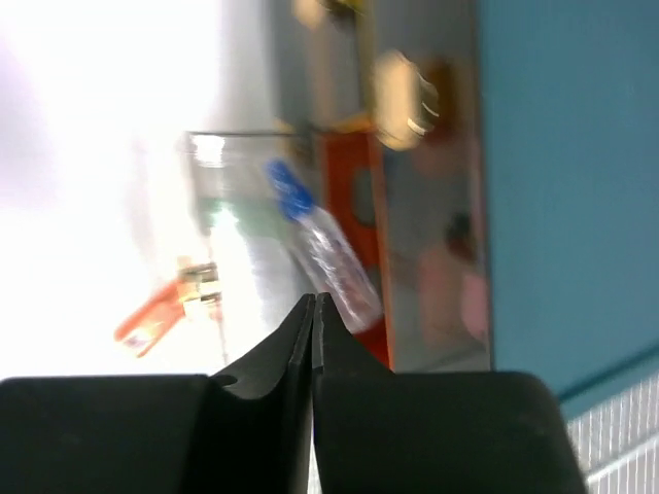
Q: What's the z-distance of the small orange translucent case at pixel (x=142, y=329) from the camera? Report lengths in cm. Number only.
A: 32.3
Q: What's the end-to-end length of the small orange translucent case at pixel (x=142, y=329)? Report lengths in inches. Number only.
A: 2.3
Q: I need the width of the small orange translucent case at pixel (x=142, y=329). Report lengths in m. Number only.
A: 0.029
